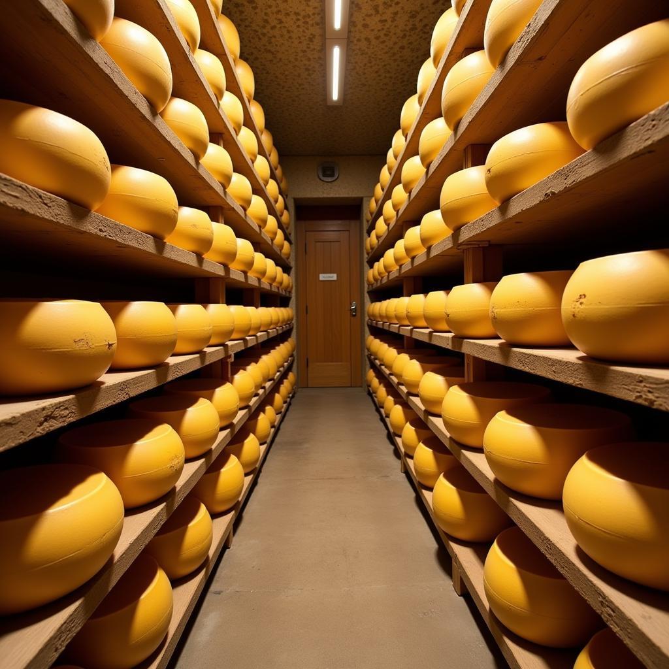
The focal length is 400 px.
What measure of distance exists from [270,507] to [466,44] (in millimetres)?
2481

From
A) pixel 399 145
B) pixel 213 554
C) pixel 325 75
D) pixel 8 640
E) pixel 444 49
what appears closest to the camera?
pixel 8 640

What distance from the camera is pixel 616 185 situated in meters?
0.84

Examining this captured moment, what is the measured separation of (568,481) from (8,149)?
1244mm

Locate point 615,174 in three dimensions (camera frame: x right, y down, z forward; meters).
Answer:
(0.54, -0.31, 0.77)

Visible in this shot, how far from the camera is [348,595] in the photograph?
157cm

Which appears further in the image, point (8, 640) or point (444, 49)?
point (444, 49)

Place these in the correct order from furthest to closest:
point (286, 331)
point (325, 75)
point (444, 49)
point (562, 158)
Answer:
point (286, 331) > point (325, 75) > point (444, 49) > point (562, 158)

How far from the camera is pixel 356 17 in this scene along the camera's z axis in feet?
9.79

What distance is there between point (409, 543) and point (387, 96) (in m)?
3.96

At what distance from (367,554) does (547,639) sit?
946mm

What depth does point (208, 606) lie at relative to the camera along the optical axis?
1531mm

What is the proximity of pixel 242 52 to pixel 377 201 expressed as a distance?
1963 millimetres

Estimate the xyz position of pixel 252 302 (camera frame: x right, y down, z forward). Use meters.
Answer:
(-0.66, -0.26, 3.24)

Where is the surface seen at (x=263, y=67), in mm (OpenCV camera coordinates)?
(-624, -2349, 3561)

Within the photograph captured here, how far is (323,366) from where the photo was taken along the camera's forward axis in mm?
6039

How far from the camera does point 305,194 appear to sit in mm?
5484

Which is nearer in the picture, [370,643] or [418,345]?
[370,643]

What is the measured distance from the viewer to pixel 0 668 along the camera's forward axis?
58cm

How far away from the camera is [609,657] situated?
843mm

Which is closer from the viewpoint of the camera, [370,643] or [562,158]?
[562,158]

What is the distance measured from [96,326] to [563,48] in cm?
130

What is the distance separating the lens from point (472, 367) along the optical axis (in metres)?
1.70
